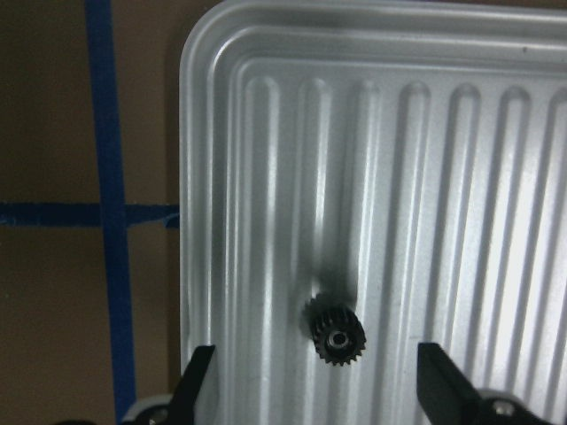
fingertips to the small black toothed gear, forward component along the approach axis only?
It's 0.4 in.
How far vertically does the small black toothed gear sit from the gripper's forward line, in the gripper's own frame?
0.3 in up relative to the gripper axis.
